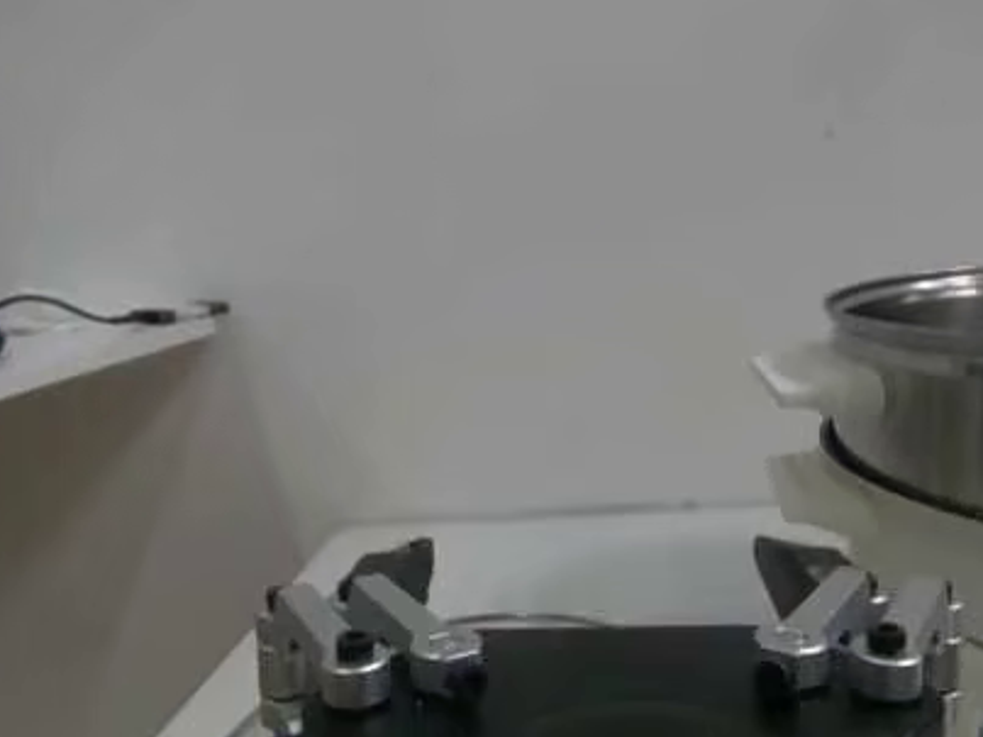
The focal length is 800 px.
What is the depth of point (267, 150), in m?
0.71
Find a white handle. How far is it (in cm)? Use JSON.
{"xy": [820, 381], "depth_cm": 35.0}
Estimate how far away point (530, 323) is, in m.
0.72
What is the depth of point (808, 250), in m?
0.70
